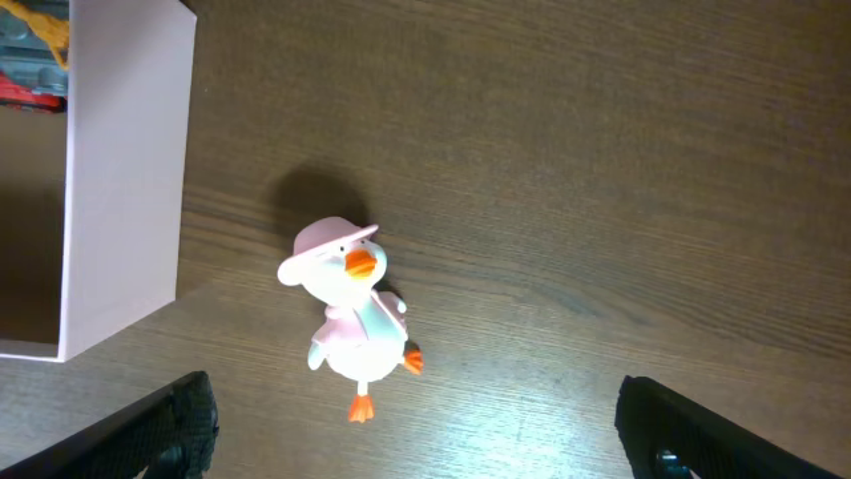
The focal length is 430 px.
- Identify whether the plush duck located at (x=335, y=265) is left or right of the gripper in the image.
- Left
- How far ahead, along the approach direction, is the plush duck from the gripper fingers, in millimetres?
- 148 mm
